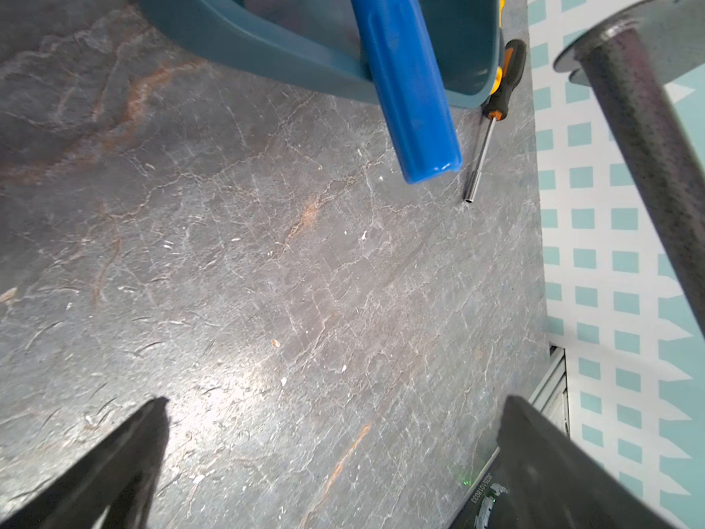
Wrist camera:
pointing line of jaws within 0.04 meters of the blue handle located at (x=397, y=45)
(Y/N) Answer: N
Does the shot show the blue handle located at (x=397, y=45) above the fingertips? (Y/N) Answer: Y
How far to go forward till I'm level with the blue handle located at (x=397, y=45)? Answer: 9.8 centimeters
